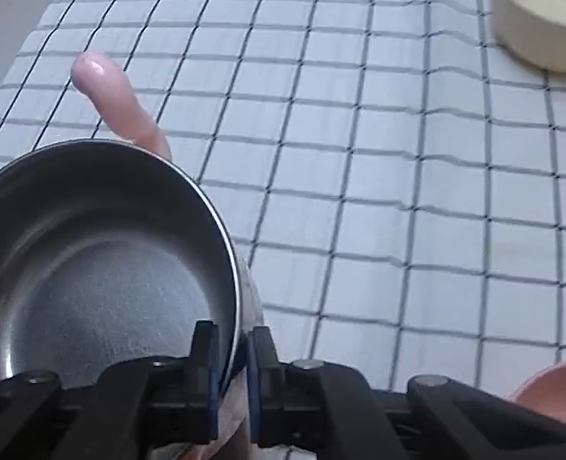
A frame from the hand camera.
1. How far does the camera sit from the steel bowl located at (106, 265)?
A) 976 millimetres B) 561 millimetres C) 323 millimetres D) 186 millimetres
D) 186 millimetres
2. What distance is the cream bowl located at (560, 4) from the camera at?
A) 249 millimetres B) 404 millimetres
B) 404 millimetres
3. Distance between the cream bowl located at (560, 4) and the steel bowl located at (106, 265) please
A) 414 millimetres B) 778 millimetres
A) 414 millimetres
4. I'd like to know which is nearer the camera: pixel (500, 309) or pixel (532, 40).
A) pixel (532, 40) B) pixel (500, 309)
B) pixel (500, 309)
